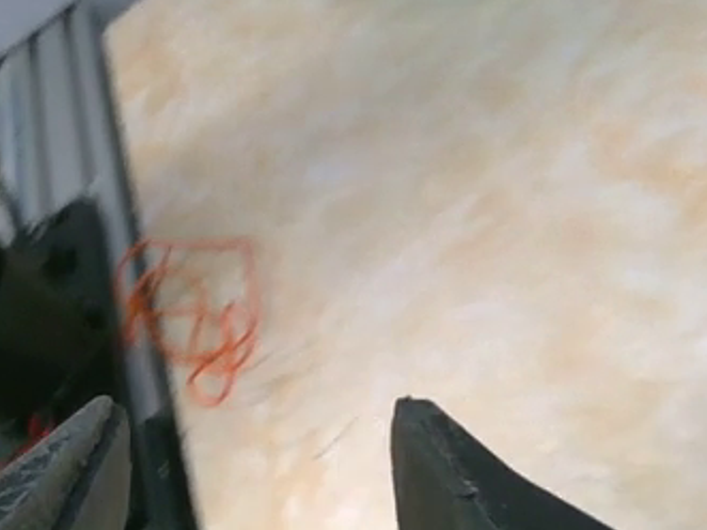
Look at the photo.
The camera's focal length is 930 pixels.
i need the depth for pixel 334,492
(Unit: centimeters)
around 30.8 centimeters
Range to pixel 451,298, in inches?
around 13.0 inches
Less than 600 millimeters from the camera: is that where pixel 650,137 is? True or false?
true
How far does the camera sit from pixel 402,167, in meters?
around 0.378 meters
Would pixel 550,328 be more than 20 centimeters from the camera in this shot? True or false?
true
